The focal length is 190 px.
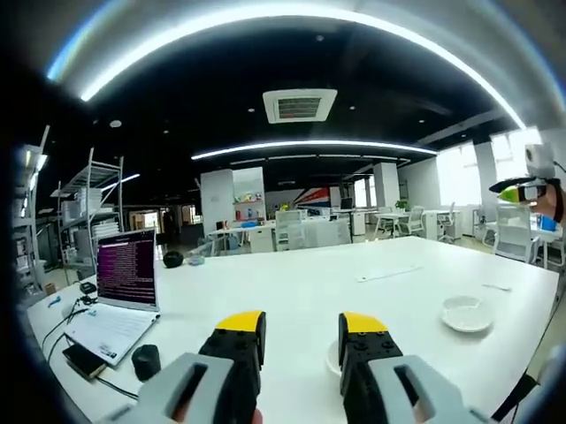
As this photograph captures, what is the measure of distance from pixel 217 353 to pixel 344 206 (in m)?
3.692

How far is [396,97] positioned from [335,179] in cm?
351.2

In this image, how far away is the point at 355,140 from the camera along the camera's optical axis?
3.901 m

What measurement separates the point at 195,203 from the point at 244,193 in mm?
2046

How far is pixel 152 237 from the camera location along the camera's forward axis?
429 millimetres

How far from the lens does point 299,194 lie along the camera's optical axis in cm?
540.8

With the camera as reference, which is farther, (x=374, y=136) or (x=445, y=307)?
(x=374, y=136)

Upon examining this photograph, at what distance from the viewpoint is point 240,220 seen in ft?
13.191

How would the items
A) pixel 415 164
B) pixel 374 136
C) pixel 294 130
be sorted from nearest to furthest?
pixel 294 130
pixel 374 136
pixel 415 164

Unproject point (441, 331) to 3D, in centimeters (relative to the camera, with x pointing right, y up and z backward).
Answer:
(29.6, -20.9, -25.2)

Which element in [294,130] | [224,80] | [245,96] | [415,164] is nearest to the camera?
[224,80]

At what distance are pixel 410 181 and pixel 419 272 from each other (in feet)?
21.542

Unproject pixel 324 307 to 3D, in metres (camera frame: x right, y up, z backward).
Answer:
(0.071, -0.205, -0.456)

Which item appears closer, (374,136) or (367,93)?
(367,93)

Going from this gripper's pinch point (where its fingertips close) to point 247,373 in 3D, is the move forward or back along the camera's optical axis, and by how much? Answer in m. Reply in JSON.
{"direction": "back", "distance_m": 0.068}

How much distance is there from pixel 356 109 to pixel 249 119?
1842 millimetres

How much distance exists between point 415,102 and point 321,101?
66.80 inches

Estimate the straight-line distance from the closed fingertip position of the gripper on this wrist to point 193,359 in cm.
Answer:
8.2

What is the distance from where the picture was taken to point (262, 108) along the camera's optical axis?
243.0cm

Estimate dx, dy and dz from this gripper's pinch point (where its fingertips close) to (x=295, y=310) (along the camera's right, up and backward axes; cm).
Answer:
(0.0, -16.1, -33.3)

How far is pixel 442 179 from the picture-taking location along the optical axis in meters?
4.297

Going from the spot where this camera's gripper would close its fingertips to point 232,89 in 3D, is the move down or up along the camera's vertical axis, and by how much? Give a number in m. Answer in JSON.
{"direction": "up", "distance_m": 1.888}

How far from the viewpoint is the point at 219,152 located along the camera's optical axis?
145.60 inches

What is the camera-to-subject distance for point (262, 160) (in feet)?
16.532

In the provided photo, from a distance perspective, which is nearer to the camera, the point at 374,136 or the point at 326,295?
the point at 326,295

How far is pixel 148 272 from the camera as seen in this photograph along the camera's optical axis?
399mm

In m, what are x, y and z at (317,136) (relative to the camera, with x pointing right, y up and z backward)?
(0.464, 2.047, -3.745)
